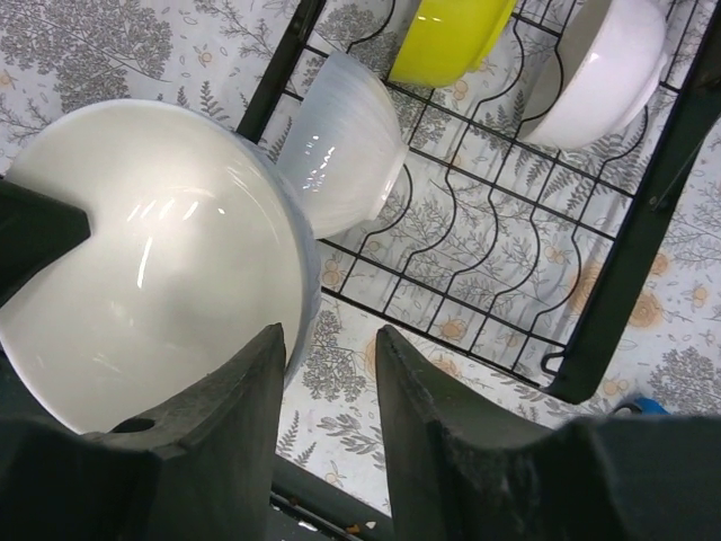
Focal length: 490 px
Do you think the spot at pixel (172, 120) or the spot at pixel (620, 148) is closer to the camera?
Answer:
Between the spot at pixel (620, 148) and the spot at pixel (172, 120), the nearer to the camera turns out to be the spot at pixel (172, 120).
Do you think the spot at pixel (708, 281) or the spot at pixel (188, 225) is closer to the camera?
Answer:
Between the spot at pixel (188, 225) and the spot at pixel (708, 281), the nearer to the camera turns out to be the spot at pixel (188, 225).
Do you think the spot at pixel (541, 79) or the spot at pixel (662, 434) is closer to the camera?
Answer:
Between the spot at pixel (662, 434) and the spot at pixel (541, 79), the nearer to the camera turns out to be the spot at pixel (662, 434).
Check whether the distance from the camera to the spot at pixel (21, 409) exceeds 50 centimetres. Yes or no?
Answer:
No.
